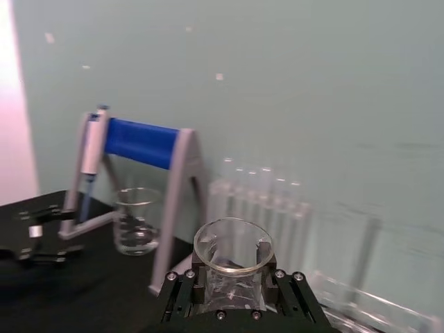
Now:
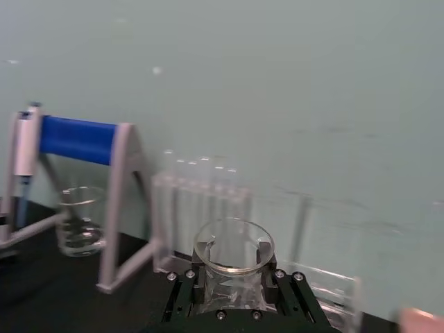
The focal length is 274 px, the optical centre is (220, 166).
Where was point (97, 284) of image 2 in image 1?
[149, 286]
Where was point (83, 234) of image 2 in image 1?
[136, 234]
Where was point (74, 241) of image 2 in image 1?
[128, 240]
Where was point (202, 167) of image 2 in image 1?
[262, 177]
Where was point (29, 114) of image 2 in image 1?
[98, 116]
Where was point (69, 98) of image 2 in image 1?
[133, 102]
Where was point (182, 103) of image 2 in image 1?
[244, 111]
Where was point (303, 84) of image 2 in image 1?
[382, 94]
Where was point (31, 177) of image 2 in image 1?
[95, 176]
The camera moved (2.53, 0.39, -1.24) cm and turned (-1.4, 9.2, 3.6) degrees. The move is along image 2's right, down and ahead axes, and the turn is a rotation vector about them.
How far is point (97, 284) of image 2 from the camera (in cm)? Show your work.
Same point in image 1: (149, 286)
Lens distortion: small
With the camera's turn undone = (149, 286) rotated by (1.4, -9.2, -3.6) degrees = (109, 290)
Shift in x = 109 - 97 = 12 px
Pixels from centre = 109 - 220 = -111 px
Depth = (focal length * move right - pixels from centre * move ahead) / shift = (274 * 2.53 - (-111) * (-1.24)) / 12 = (693.22 - 137.64) / 12 = 555.58 / 12 = 46.3 cm
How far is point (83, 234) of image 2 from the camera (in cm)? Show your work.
Same point in image 1: (136, 234)
Lens distortion: small
With the camera's turn undone = (136, 234) rotated by (1.4, -9.2, -3.6) degrees = (90, 238)
Shift in x = 90 - 83 = 7 px, too small to triangulate
Estimated depth ~ 53.4 cm
